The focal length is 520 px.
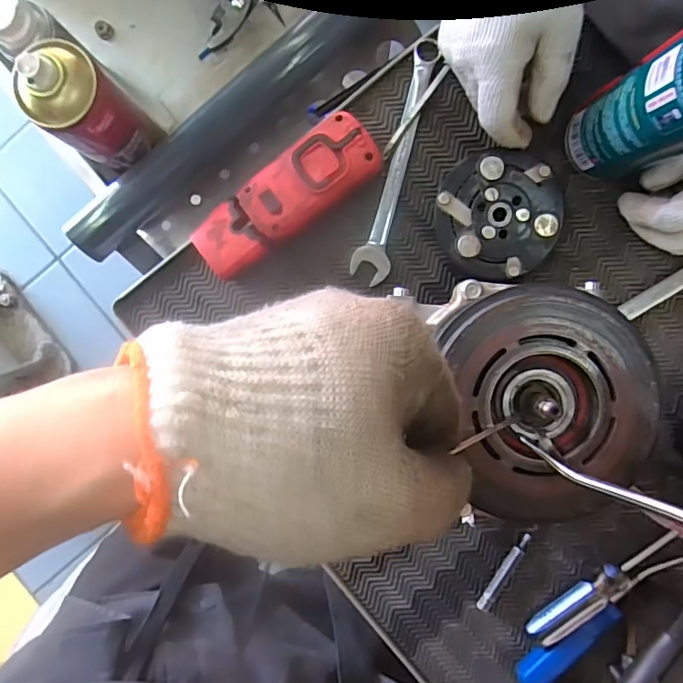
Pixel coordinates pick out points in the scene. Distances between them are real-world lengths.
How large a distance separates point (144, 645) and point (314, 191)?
34.4 cm

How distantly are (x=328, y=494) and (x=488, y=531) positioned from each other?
1.136 ft

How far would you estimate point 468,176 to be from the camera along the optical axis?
0.410 m

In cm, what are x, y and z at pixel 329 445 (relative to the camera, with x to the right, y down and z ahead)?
(-0.3, 2.9, 14.6)

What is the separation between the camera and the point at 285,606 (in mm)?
442

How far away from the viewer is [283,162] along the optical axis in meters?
0.412

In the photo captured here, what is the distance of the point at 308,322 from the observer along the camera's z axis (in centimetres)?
16.8

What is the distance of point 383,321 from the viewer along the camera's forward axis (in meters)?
0.171

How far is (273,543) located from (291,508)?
1.3 centimetres

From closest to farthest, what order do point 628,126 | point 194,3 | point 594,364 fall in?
point 594,364
point 628,126
point 194,3

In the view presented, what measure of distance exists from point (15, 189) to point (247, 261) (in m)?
1.217

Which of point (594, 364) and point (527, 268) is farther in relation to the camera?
point (527, 268)

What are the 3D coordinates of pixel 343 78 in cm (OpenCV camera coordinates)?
(0.2, -26.3, 52.2)

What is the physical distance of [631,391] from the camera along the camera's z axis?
24.0 centimetres

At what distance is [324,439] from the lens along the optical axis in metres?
0.146

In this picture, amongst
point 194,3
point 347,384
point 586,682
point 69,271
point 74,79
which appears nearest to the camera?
point 347,384

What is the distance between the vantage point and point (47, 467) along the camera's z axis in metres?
0.131

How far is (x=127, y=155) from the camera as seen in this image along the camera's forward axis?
452 millimetres

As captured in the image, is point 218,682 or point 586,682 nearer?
point 218,682

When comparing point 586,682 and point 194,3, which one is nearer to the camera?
point 586,682

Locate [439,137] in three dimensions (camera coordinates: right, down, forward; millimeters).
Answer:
(81, -167, 427)

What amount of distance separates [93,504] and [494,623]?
41.2 centimetres

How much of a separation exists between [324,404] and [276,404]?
0.046 feet
